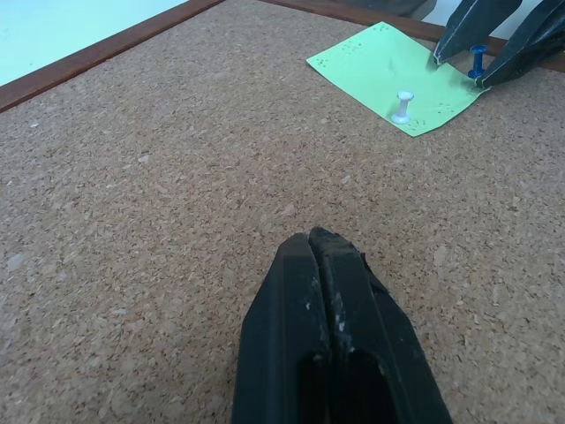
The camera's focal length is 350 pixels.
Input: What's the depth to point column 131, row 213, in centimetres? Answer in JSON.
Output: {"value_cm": 11.6}
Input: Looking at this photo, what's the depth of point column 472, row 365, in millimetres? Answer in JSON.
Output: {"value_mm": 84}
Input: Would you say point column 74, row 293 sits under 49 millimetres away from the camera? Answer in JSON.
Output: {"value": false}
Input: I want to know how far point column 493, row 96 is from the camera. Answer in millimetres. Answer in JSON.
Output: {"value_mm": 159}
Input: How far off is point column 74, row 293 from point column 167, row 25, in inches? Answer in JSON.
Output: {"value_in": 7.1}
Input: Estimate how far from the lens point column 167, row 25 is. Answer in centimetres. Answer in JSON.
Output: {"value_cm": 21.1}
